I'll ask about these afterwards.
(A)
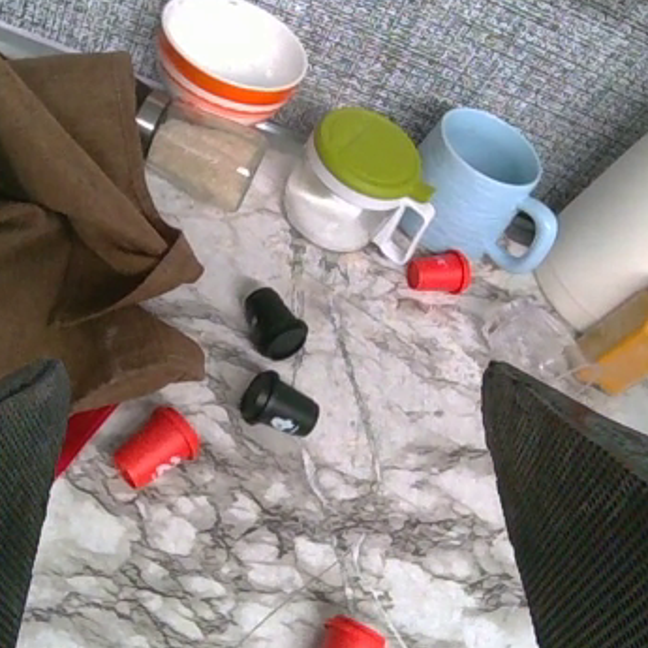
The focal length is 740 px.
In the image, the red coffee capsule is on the left.
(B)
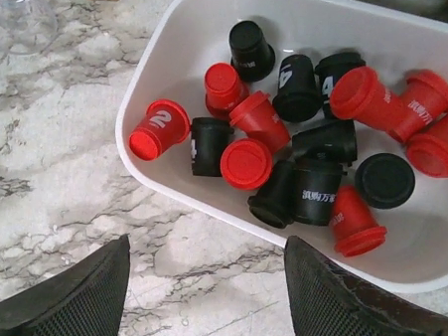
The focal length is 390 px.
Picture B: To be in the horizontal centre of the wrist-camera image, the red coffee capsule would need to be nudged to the left.
